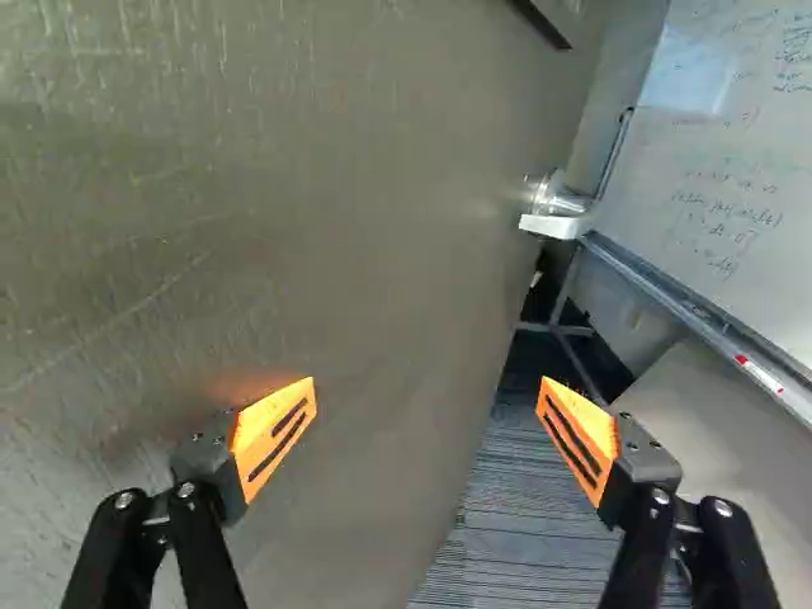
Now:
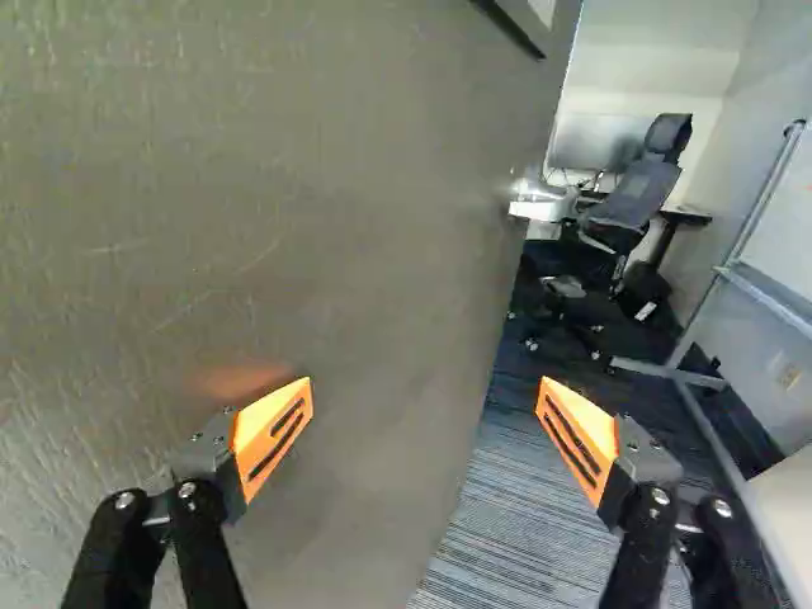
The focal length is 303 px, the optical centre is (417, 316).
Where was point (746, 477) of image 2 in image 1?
[609, 401]
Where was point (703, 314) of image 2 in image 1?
[571, 276]
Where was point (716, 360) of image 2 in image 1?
[586, 313]
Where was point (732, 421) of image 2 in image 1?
[599, 360]
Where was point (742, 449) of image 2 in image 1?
[606, 380]
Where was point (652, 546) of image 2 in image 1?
on the gripper
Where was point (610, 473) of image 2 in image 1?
on the gripper
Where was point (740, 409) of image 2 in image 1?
[604, 349]
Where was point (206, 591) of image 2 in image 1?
on the gripper
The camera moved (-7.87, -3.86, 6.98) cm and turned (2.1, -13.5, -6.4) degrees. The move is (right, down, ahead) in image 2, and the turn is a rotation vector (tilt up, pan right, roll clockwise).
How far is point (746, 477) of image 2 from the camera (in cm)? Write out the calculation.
In image 1: (609, 401)
Lens distortion: too large to triangulate
Depth: about 108.4 cm
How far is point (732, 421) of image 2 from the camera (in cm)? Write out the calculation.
In image 1: (599, 360)
Lens distortion: too large to triangulate
Depth: about 133.9 cm
